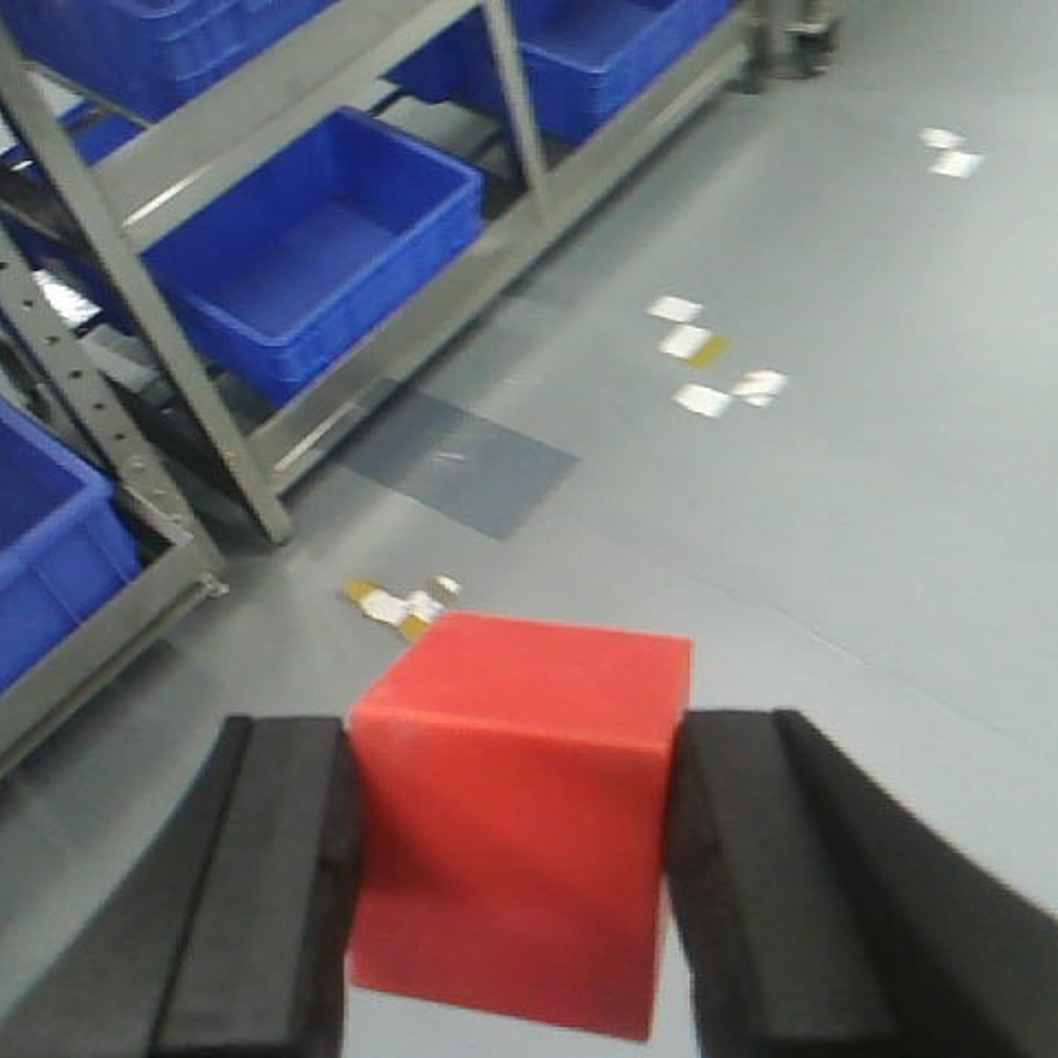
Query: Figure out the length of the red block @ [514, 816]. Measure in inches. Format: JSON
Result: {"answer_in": 1.8}
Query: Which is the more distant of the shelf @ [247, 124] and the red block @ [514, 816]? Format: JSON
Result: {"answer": "shelf"}
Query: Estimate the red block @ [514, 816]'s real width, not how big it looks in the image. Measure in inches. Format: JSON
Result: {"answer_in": 1.2}
